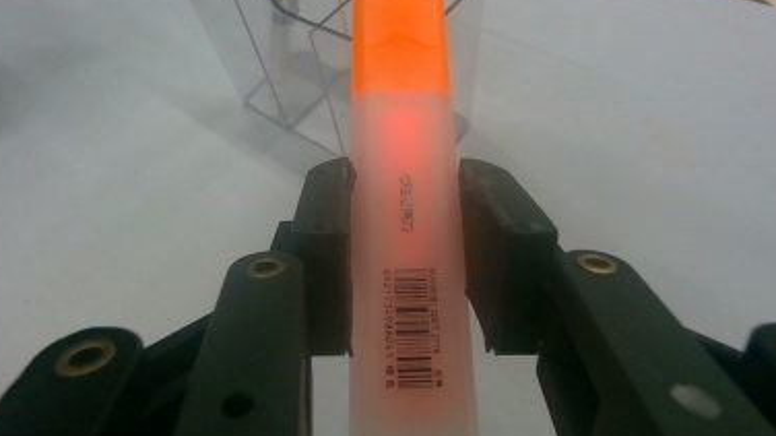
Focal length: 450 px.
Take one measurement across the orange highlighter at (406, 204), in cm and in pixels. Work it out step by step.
Physical size: about 2.0 cm
Edges: (353, 204), (457, 204)
Size in the image = 457 - 353 = 104 px
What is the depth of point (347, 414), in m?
0.17
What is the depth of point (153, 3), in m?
0.34
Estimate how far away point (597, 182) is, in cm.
21.4
